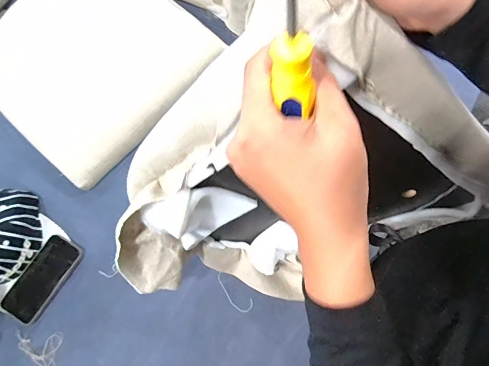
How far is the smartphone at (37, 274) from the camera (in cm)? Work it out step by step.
Opposite edges: (70, 242), (14, 317)
Actual size across the view ≈ 18.5 cm
Apparent size = sqrt((70 - 14)^2 + (317 - 242)^2) = 94 px
Focal length ≈ 360 px
Depth = focal length * actual size / apparent size = 360 * 18.5 / 94 = 70.9 cm
